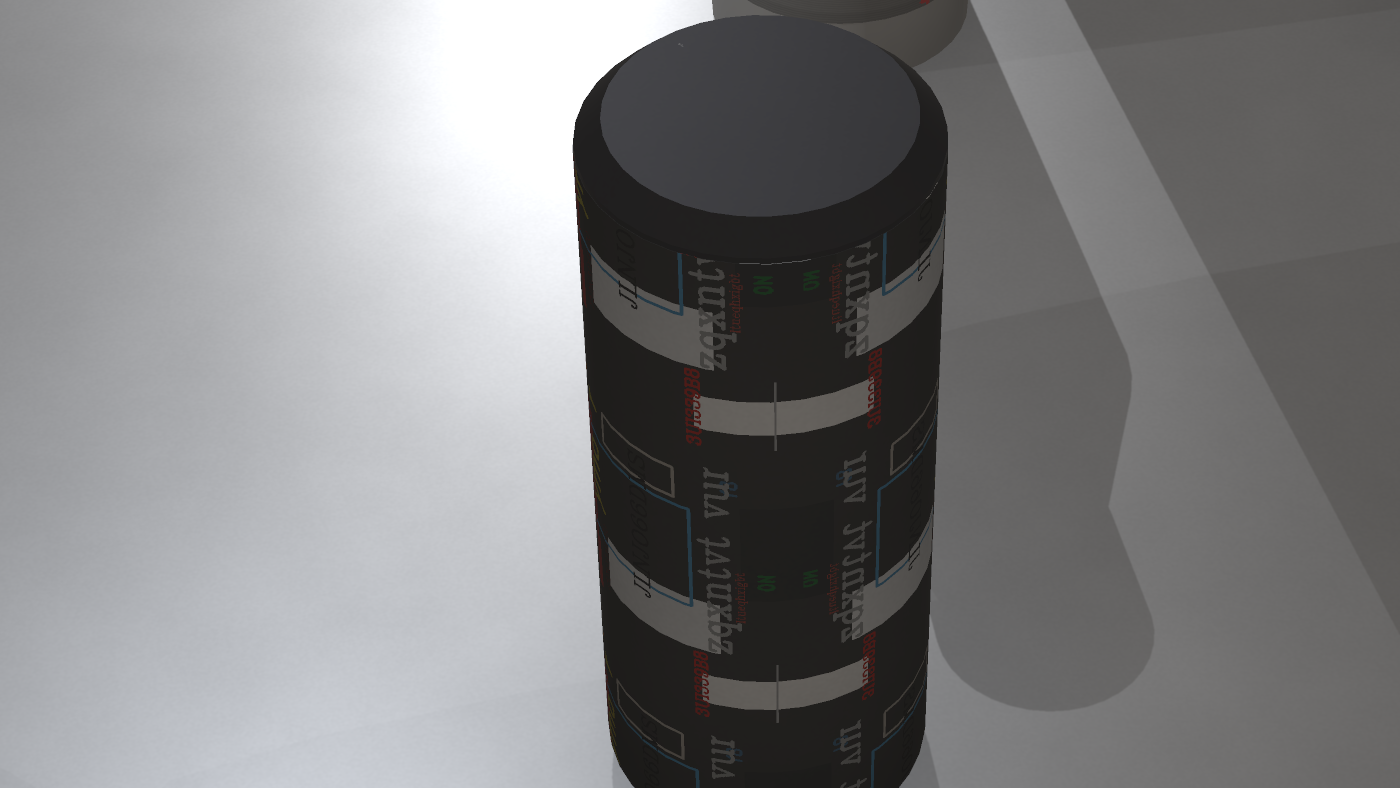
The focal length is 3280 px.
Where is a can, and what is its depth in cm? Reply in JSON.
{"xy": [763, 401], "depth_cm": 46.3}
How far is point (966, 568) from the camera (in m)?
0.580
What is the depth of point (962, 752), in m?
0.549
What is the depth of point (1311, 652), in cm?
56.4
